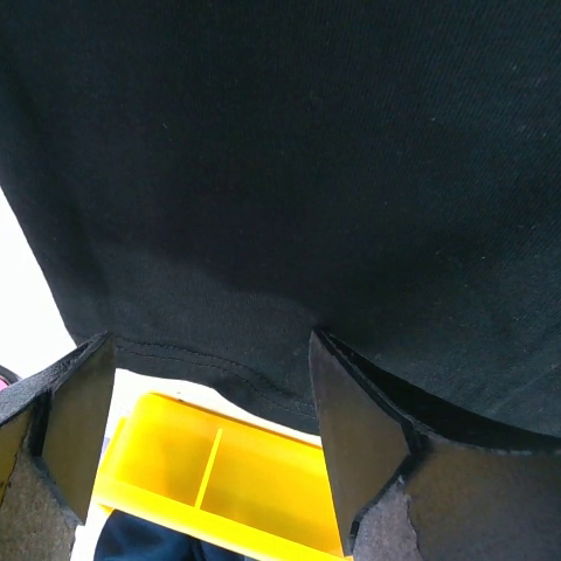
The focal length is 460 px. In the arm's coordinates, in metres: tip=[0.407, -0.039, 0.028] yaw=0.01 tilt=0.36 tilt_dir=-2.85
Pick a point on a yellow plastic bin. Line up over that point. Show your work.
Yellow plastic bin: at (239, 485)
Where the gripper would land: (219, 316)
Error right in the picture ≈ 0.020 m
Error up in the picture ≈ -0.113 m
Picture right, in the arm's axes = (cos(yaw), sin(yaw)) = (cos(0.01), sin(0.01)) = (1.000, 0.010)
Picture up, in the arm's axes = (-sin(yaw), cos(yaw)) = (-0.010, 1.000)
Move = error right × picture right + error up × picture up = 0.020 × (1.000, 0.010) + (-0.113) × (-0.010, 1.000) = (0.021, -0.113) m
New position = tip + move = (0.407, -0.039) + (0.021, -0.113) = (0.428, -0.152) m
Distance to move = √(0.021² + (-0.113)²) = 0.115 m
Lined up to begin with (within 0.02 m)? 0.115 ≥ 0.02, so no
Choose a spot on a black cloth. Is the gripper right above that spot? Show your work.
Black cloth: at (230, 175)
Where the gripper would land: (219, 316)
Error right in the picture ≈ 0.002 m
Error up in the picture ≈ 0.059 m
Picture right, in the arm's axes = (cos(yaw), sin(yaw)) = (cos(0.01), sin(0.01)) = (1.000, 0.010)
Picture up, in the arm's axes = (-sin(yaw), cos(yaw)) = (-0.010, 1.000)
Move = error right × picture right + error up × picture up = 0.002 × (1.000, 0.010) + 0.059 × (-0.010, 1.000) = (0.001, 0.059) m
New position = tip + move = (0.407, -0.039) + (0.001, 0.059) = (0.408, 0.020) m
Distance to move = √(0.001² + 0.059²) = 0.059 m
Lined up (within 0.02 m)? 0.059 ≥ 0.02, so no
